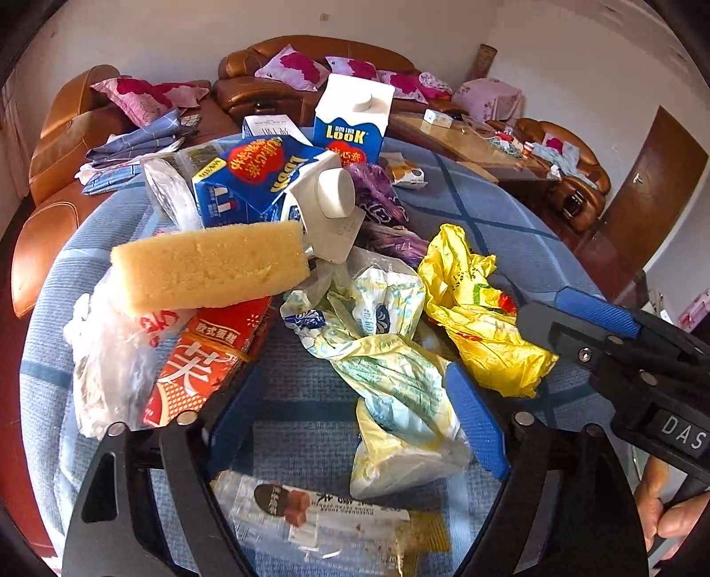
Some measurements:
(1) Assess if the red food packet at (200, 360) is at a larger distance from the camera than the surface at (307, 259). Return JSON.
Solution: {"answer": false}
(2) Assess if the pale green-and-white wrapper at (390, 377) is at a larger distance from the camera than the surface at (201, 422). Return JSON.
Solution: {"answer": true}
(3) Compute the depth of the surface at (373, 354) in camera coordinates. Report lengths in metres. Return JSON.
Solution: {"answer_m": 0.122}
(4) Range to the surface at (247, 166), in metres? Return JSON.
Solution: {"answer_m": 0.138}
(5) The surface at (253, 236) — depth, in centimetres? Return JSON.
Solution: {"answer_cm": 11.3}
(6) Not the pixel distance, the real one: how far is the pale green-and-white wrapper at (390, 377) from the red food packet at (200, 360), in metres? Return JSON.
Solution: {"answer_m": 0.091}
